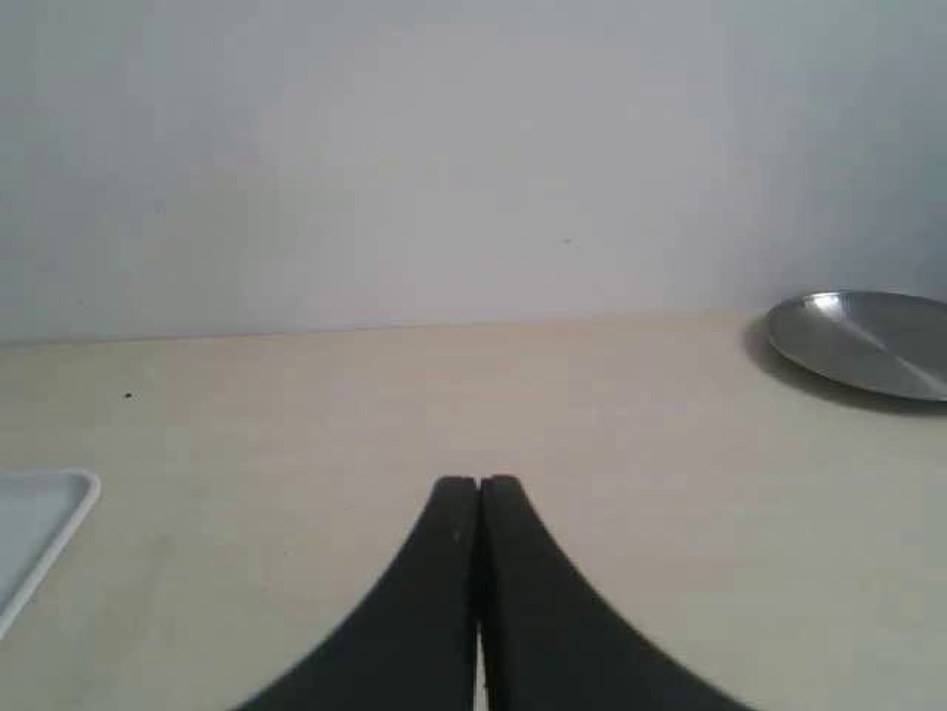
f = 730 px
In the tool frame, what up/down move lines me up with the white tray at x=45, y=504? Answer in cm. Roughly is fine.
down 19 centimetres

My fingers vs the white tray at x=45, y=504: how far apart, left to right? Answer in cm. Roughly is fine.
left 27 centimetres

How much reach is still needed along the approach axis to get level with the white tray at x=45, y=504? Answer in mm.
296 millimetres

